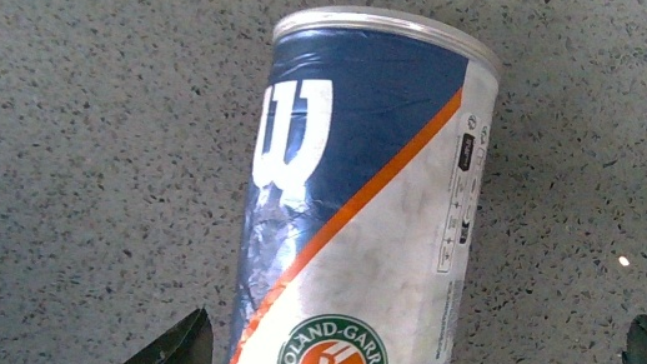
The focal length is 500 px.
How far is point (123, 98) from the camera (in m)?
0.206
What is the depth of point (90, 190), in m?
0.205
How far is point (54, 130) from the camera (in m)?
0.208
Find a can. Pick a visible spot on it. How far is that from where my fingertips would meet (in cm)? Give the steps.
Where the fingertips would meet: at (408, 326), depth ≈ 10.0 cm
Can: at (381, 96), depth ≈ 12.4 cm
Ahead = object depth − fingertip depth = 12.4 − 10.0 = 2.4 cm
Right of the fingertips ≈ -0.5 cm
Down from the fingertips ≈ -5.2 cm
Distance = √(ahead² + right² + down²) = √(2.4² + (-0.5)² + (-5.2)²) = 5.7 cm
